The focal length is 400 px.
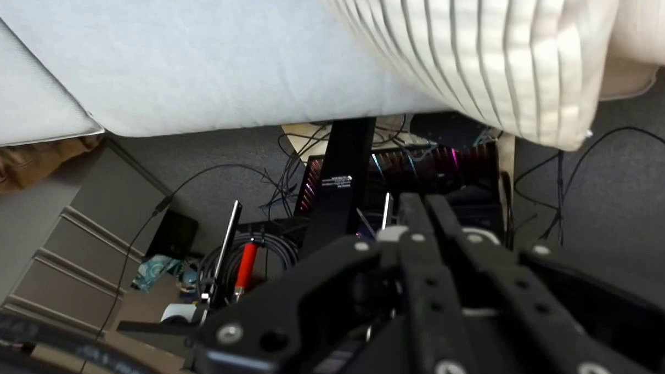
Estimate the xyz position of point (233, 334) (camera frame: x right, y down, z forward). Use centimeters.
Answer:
(-2.1, 3.1, 8.6)

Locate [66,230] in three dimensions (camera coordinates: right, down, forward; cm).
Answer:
(-95.6, 15.4, 147.2)

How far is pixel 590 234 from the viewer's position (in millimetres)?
1492

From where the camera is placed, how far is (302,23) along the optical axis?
49.7 centimetres

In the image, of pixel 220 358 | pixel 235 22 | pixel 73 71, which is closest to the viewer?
pixel 220 358

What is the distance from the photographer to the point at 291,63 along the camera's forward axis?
21.76 inches

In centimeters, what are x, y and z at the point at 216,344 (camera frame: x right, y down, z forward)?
(-2.3, 3.2, 8.3)

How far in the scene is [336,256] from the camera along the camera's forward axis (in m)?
0.115

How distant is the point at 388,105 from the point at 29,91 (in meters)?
0.606

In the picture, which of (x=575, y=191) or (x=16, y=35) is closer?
(x=16, y=35)

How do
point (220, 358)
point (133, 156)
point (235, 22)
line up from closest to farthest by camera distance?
point (220, 358) < point (235, 22) < point (133, 156)

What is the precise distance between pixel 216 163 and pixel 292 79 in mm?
1129

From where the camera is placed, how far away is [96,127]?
0.761m

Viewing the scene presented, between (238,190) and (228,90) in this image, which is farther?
(238,190)

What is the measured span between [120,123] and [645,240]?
5.708 ft

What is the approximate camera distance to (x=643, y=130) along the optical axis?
108.6 centimetres

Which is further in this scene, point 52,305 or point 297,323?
point 52,305

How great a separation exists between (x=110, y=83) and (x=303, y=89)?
31.2cm

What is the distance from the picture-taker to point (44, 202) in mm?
1482

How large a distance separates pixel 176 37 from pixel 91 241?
128.7 centimetres

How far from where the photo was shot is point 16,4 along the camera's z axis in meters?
0.543

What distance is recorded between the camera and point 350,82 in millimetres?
567

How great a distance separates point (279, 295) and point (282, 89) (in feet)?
1.740
